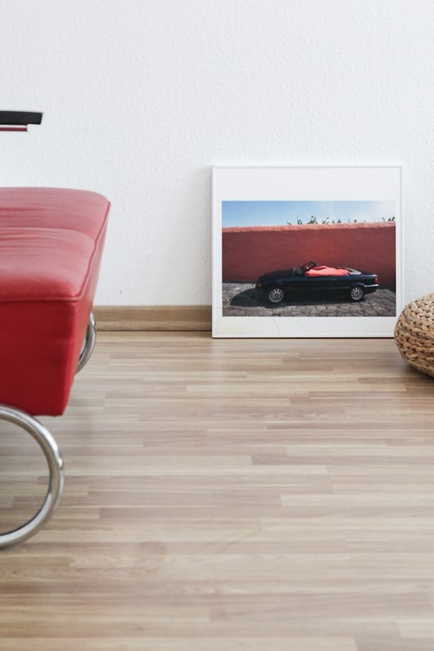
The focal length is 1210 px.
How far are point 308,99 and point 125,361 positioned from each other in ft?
3.15

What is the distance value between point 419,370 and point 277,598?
1.40 meters

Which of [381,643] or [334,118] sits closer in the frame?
[381,643]

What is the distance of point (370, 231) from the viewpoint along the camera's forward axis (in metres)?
3.59

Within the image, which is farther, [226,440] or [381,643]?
[226,440]

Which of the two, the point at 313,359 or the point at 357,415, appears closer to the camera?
the point at 357,415

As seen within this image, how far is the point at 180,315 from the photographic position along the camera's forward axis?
145 inches

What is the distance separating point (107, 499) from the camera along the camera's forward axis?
7.55 ft

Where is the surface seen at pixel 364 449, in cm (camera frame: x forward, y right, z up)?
(259, 31, -26)

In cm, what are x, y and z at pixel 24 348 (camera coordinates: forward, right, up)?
(201, -32, -4)

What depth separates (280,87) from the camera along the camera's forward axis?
3546mm

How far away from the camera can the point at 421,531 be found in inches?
85.1

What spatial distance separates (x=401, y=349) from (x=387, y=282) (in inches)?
17.0

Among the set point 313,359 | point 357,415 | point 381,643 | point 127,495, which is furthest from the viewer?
point 313,359

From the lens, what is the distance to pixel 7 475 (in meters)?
2.42

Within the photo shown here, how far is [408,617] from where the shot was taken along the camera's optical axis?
6.08 ft

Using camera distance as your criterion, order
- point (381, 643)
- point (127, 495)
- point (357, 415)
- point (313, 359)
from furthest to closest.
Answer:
1. point (313, 359)
2. point (357, 415)
3. point (127, 495)
4. point (381, 643)

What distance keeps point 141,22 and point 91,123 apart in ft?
1.08

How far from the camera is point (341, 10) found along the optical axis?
351 cm

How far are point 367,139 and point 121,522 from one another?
1.77m

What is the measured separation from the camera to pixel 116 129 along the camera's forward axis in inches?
140

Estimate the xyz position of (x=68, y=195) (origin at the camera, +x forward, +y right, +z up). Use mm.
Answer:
(2928, -363, 315)

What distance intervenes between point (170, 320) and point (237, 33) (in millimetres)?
882
